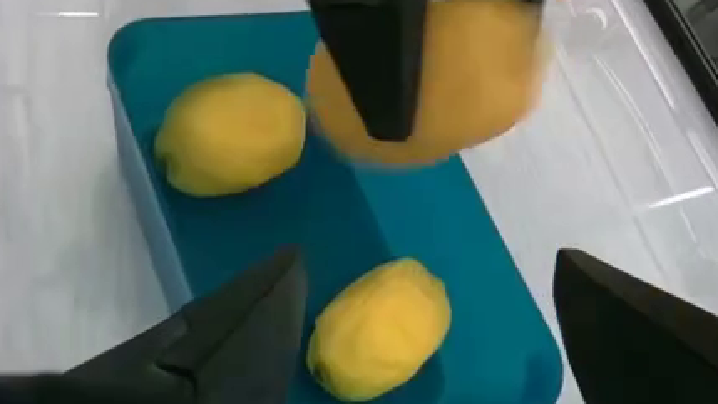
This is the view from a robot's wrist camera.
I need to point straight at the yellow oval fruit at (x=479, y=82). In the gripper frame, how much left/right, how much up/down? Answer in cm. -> Right: 1.3 cm and up: 2.9 cm
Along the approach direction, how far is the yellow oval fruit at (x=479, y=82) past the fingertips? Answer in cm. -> About 3.8 cm
